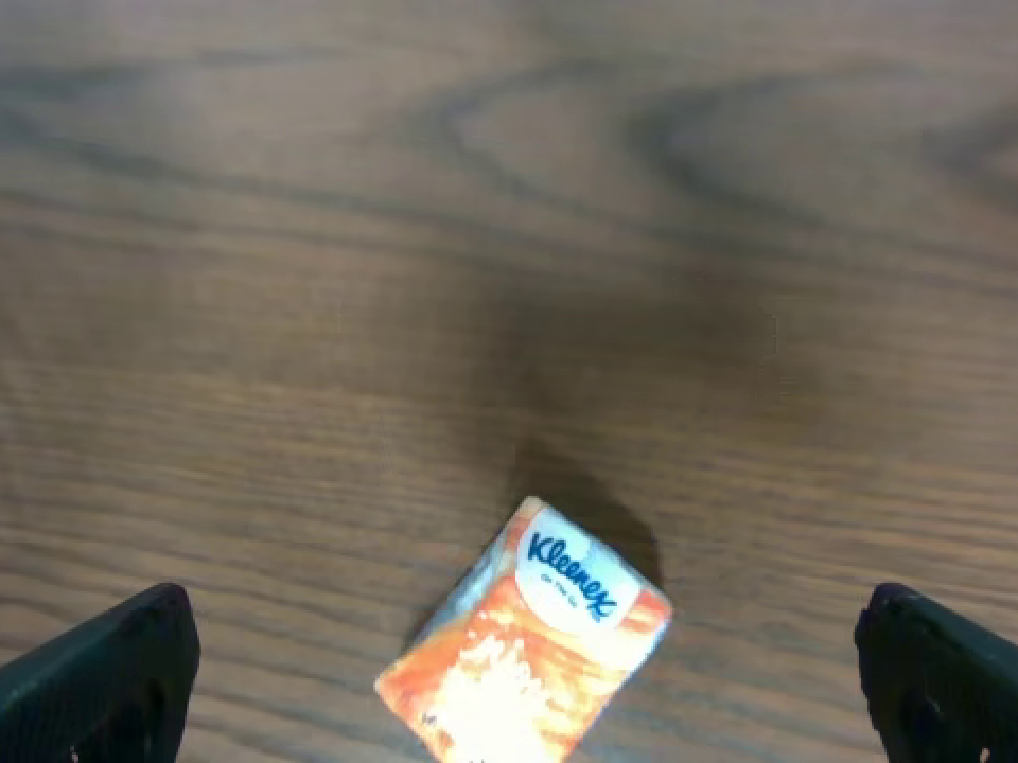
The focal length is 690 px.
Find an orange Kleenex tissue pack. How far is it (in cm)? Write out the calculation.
Location: (546, 628)
Endpoints: (452, 595), (597, 713)
Size in the image = √((597 - 452)² + (713 - 595)²) = 187 px
Physical size ≈ 5.1 cm
Depth = focal length · physical size / size in the image = 690 · 5.1 / 187 = 18.8 cm
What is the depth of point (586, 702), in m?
0.186
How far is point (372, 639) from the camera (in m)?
0.224
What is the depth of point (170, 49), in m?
0.302
